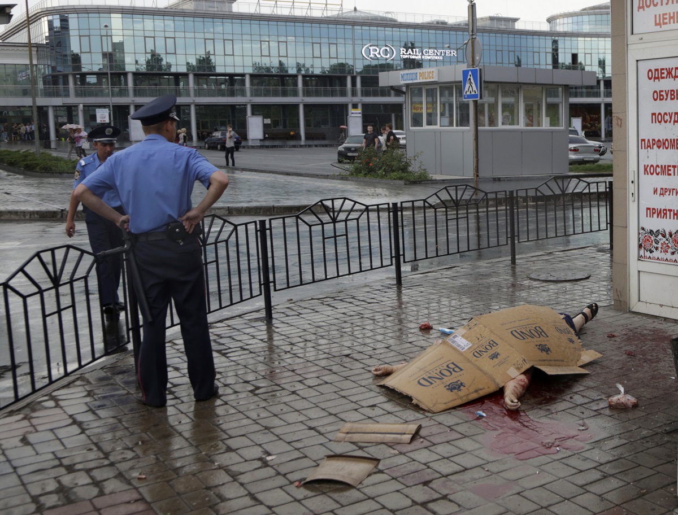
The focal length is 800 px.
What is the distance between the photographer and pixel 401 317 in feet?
25.5

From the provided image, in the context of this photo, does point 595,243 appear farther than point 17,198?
No

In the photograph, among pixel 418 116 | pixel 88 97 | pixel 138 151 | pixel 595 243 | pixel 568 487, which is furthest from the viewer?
pixel 88 97

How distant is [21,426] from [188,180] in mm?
1945

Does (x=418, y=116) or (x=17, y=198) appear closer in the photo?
(x=17, y=198)

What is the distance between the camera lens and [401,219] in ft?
32.1

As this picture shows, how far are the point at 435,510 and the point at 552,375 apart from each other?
2.07m

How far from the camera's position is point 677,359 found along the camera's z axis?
156 inches

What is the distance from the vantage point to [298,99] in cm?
7969

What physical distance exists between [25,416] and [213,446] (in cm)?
152

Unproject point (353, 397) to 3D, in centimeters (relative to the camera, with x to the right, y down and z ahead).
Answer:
(10, 97, 551)

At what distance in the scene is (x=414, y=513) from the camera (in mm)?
3818

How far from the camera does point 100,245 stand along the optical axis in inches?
339

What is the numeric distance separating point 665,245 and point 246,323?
3.99m

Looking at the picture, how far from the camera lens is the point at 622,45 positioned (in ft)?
24.2

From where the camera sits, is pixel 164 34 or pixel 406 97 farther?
pixel 164 34

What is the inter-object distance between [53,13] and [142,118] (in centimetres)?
7476

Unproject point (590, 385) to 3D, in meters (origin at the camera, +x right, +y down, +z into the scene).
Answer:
(1.76, 0.90, 5.58)

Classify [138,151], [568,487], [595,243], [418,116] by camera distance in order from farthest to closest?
1. [418,116]
2. [595,243]
3. [138,151]
4. [568,487]

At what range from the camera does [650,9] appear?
714cm

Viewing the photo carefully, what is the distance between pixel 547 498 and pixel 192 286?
2.69m

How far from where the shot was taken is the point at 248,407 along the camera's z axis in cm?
539

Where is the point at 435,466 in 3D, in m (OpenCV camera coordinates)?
(0.53, 1.14, 4.34)
